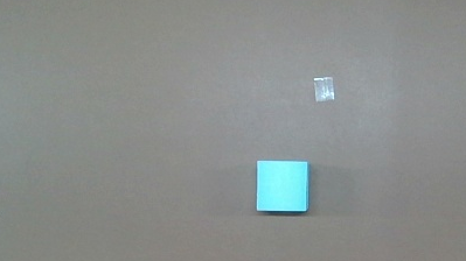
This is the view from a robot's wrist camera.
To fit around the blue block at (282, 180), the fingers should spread 5.9 cm.
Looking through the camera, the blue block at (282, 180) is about 53.6 cm away.
